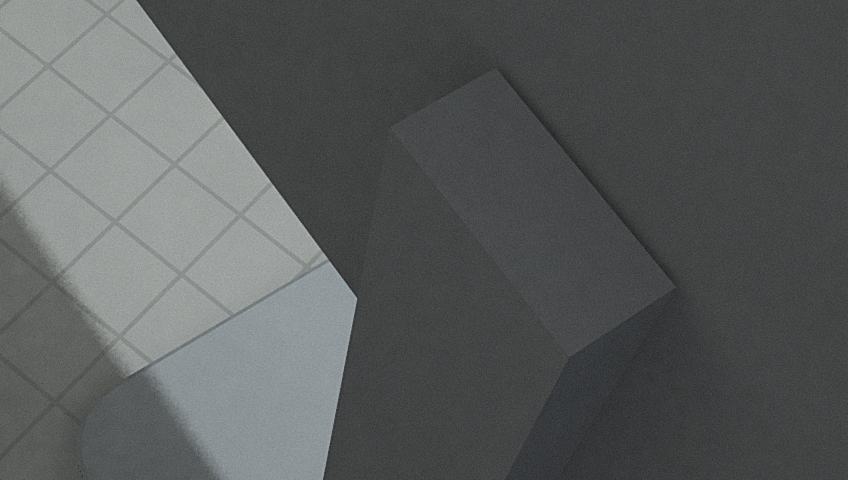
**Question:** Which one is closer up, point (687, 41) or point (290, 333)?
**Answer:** point (687, 41)

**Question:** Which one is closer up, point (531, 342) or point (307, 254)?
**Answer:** point (531, 342)

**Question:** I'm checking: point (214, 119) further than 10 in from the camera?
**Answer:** yes

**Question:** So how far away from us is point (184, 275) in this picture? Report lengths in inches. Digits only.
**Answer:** 22.8

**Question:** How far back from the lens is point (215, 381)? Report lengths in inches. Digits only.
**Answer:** 21.7

